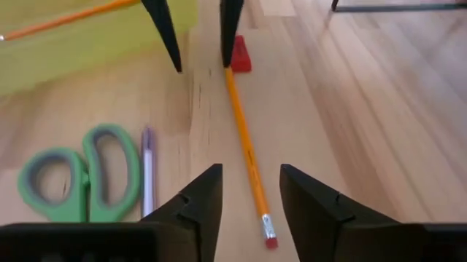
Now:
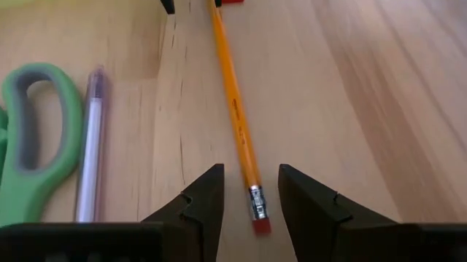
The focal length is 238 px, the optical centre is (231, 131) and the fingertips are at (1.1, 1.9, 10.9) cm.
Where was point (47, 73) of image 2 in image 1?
[112, 131]
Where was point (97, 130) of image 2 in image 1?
[151, 174]
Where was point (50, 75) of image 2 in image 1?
[115, 132]
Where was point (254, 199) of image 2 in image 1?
[266, 224]
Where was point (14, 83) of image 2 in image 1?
[91, 138]
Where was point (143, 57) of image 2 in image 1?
[178, 116]
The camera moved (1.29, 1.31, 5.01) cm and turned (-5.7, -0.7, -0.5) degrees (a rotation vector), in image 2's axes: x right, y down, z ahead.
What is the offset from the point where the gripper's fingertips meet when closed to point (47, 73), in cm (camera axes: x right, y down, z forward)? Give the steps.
Match in image 1: (112, 131)
Lens distortion: small
With the camera's turn undone = (112, 131) rotated by (5.7, 0.7, 0.5) degrees = (115, 106)
Shift in x = 115 - 47 = 68 px
Pixels from centre = 115 - 231 = -116 px
Depth = (focal length * move right - pixels from centre * move ahead) / shift = (238 * 1.29 - (-116) * 5.01) / 68 = (307.02 - (-581.16)) / 68 = 888.18 / 68 = 13.1 cm
Right of the camera ~ -10.3 cm
Down from the camera ~ -3.3 cm
From the fingertips = (right, down, depth) - fingertips = (-10.3, -3.3, 13.1) - (1.1, 1.9, 10.9) = (-11.4, -5.2, 2.2) cm
Between the fingers? no
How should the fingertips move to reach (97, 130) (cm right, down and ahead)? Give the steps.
Match in image 1: (151, 174)
Lens distortion: small
With the camera's turn undone = (151, 174) rotated by (5.7, 0.7, 0.5) degrees = (155, 149)
Shift in x = 155 - 97 = 58 px
Pixels from centre = 155 - 231 = -76 px
Depth = (focal length * move right - pixels from centre * move ahead) / shift = (238 * 1.29 - (-76) * 5.01) / 58 = (307.02 - (-380.76)) / 58 = 687.78 / 58 = 11.9 cm
Right of the camera = (x - centre x) * depth / focal length = (97 - 231) * 11.9 / 238 = -6.7 cm
Down from the camera = (y - centre y) * depth / focal length = (130 - 131) * 11.9 / 238 = -0.1 cm
From the fingertips = (right, down, depth) - fingertips = (-6.7, -0.1, 11.9) - (1.1, 1.9, 10.9) = (-7.8, -2.0, 1.0) cm
Between the fingers? no
